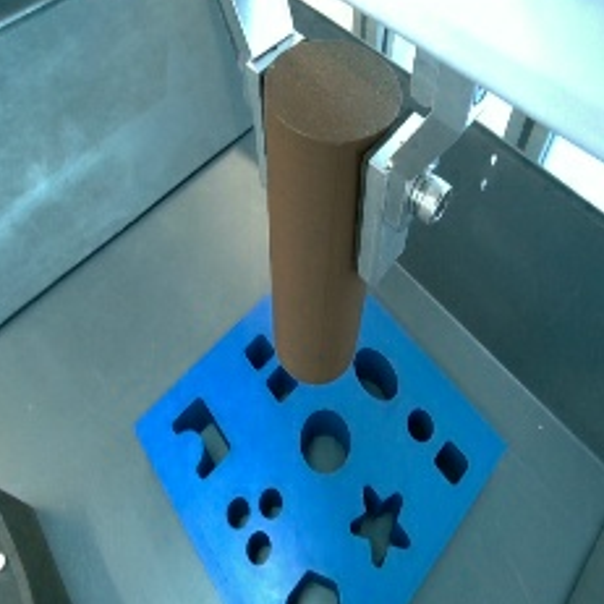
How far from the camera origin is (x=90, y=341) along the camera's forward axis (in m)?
0.451

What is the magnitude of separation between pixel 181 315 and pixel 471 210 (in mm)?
318

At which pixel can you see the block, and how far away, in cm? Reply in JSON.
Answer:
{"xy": [320, 498], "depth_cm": 32.7}

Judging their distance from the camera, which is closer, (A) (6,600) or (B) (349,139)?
(B) (349,139)

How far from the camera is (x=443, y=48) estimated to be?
80mm

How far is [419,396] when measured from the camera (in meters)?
0.360

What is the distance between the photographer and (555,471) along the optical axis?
37.7cm

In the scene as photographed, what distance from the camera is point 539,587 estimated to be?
0.339 m

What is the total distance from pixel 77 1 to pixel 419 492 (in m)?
0.542

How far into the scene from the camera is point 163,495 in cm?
38.1

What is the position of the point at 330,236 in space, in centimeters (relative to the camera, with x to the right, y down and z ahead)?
(0.9, -1.6, 12.9)

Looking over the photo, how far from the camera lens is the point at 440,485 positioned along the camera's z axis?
1.075 feet

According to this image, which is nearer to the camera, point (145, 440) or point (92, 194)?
point (145, 440)

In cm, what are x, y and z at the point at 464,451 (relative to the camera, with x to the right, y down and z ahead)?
(13.5, 9.3, 33.9)

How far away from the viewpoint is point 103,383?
1.413 ft

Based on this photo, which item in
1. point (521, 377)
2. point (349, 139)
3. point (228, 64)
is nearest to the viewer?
point (349, 139)

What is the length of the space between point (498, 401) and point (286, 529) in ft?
0.770

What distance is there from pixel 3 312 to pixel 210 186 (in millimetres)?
262
